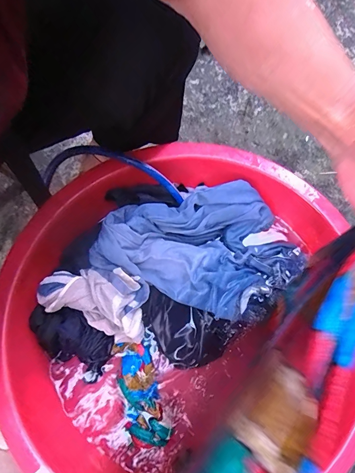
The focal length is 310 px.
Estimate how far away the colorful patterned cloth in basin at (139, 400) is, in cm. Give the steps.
Endpoints: (126, 343), (153, 447)
Actual size ≈ 20.8 cm
Size in pixels = sqrt((153 - 126)^2 + (447 - 343)^2) = 107 px
Distance = focal length * actual size / size in pixels = 310 * 20.8 / 107 = 60.3 cm
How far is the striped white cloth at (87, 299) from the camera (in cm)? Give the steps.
Endpoints: (39, 285), (144, 332)
Actual size ≈ 22.1 cm
Size in pixels = sqrt((144 - 39)^2 + (332 - 285)^2) = 115 px
Distance = focal length * actual size / size in pixels = 310 * 22.1 / 115 = 59.6 cm
